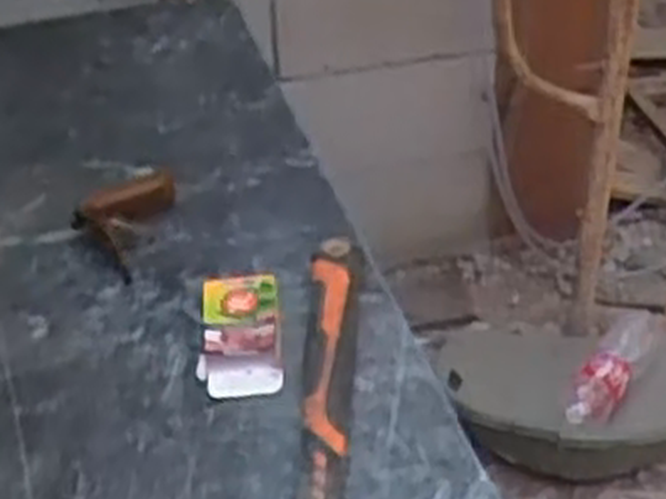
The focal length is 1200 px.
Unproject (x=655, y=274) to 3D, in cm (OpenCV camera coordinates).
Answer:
(57.3, 4.5, 208.6)

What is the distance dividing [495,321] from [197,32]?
0.955 m

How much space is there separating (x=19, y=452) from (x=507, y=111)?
123.2cm

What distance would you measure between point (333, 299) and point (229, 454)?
0.128 meters

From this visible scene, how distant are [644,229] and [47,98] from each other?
1353 millimetres

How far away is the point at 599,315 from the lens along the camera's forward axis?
6.660 feet

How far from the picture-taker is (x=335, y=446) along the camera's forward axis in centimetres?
75.1

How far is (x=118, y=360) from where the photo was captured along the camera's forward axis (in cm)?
86.1

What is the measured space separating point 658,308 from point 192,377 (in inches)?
53.47

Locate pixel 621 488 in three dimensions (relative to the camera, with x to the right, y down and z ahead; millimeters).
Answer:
(420, 349, 1714)

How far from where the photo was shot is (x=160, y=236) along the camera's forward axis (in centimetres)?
95.9

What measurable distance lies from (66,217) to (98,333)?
5.15 inches

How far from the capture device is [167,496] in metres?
0.766

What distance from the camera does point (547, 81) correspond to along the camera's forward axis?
5.452 ft

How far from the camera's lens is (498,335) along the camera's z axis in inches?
78.31

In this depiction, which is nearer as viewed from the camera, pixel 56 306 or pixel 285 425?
pixel 285 425

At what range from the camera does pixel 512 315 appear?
2004 millimetres

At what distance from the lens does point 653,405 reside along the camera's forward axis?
1776 mm

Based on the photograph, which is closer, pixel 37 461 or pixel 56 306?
pixel 37 461

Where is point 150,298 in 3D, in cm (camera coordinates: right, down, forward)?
(-13.3, 3.6, 90.9)
